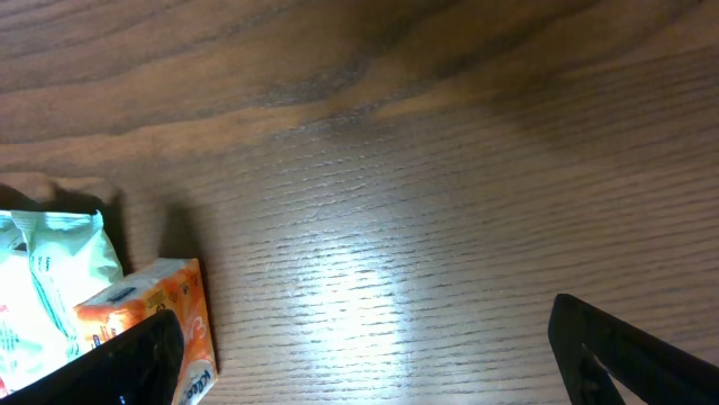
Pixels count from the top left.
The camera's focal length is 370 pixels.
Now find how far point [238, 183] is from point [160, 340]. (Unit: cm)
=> 9.4
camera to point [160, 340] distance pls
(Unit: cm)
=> 8.6
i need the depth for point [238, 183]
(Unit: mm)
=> 171
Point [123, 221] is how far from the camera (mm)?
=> 186
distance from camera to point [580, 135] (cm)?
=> 14.3
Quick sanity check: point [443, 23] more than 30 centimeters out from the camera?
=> No
